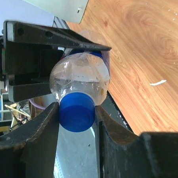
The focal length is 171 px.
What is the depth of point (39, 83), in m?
0.211
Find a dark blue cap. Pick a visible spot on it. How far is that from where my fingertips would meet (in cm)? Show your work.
Where the fingertips would meet: at (76, 107), depth ≈ 14.9 cm
Dark blue cap: at (76, 114), depth ≈ 13.0 cm
Ahead = object depth − fingertip depth = 13.0 − 14.9 = -1.9 cm
Right of the fingertips ≈ 0.1 cm
Down from the fingertips ≈ 0.3 cm
Distance = √(ahead² + right² + down²) = √((-1.9)² + 0.1² + 0.3²) = 1.9 cm
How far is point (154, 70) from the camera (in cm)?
29.3
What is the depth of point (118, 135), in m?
0.079
